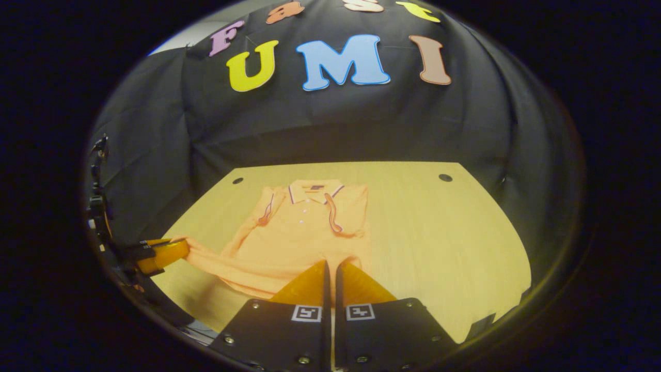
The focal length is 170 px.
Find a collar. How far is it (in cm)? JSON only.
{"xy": [306, 189], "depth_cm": 52.0}
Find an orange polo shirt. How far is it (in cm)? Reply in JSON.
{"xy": [306, 226], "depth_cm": 38.5}
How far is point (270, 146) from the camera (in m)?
0.704
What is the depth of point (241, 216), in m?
0.435
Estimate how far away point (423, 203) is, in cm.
40.2
